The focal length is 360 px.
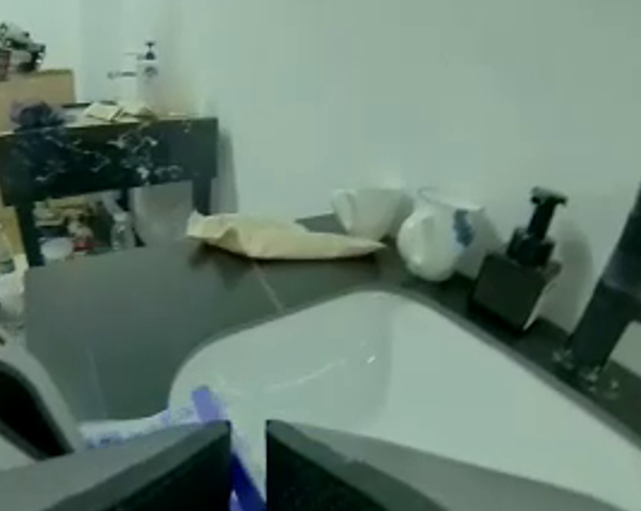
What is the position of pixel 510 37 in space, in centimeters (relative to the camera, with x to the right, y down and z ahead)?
(21.5, -23.4, 35.2)

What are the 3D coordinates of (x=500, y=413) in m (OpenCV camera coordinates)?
(0.178, 0.151, 0.330)

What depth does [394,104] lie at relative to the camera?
48.1cm

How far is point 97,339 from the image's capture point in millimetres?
255

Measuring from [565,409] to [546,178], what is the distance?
229mm

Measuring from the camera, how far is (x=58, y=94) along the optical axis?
1226 mm

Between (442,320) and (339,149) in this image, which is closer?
(442,320)

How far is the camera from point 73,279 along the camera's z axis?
31.5 cm

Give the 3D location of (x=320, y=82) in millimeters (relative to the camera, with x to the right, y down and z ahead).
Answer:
(7, -285, 568)

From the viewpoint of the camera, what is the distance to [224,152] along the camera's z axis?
834 mm

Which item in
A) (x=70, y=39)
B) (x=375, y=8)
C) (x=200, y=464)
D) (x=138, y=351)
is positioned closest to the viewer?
(x=200, y=464)

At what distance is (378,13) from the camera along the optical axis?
18.00 inches

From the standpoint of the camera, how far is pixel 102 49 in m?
1.281

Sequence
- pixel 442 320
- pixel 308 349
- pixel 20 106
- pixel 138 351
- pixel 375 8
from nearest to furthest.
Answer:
1. pixel 138 351
2. pixel 308 349
3. pixel 442 320
4. pixel 375 8
5. pixel 20 106

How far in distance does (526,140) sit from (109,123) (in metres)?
0.724

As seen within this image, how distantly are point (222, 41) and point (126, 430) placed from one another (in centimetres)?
83.2

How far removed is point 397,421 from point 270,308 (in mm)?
187

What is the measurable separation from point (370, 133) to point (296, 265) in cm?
23.9

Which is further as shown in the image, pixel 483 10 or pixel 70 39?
pixel 70 39

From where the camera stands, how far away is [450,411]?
35.7 cm

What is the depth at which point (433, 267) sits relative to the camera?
1.384ft

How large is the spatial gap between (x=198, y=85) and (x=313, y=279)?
73.1 centimetres

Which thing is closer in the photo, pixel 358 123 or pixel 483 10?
pixel 483 10
